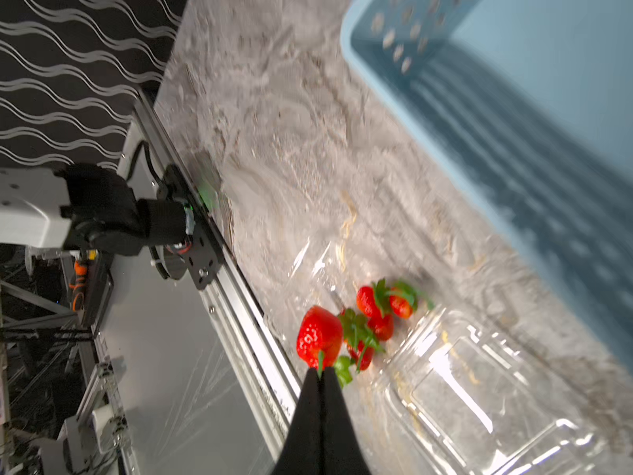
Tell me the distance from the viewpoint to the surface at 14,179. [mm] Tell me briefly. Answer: Somewhere near 263mm.
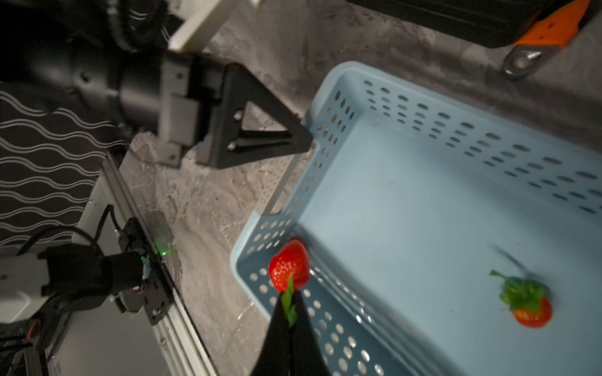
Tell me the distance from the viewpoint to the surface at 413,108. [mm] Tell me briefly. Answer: Somewhere near 161mm.
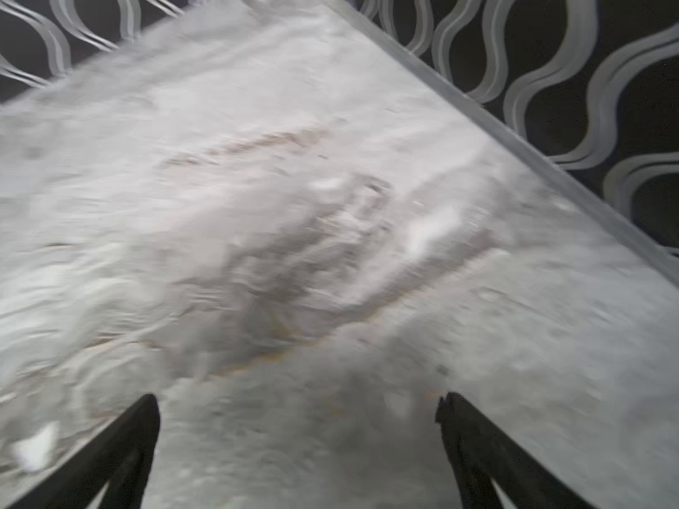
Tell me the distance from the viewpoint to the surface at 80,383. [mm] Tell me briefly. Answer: Somewhere near 136mm.
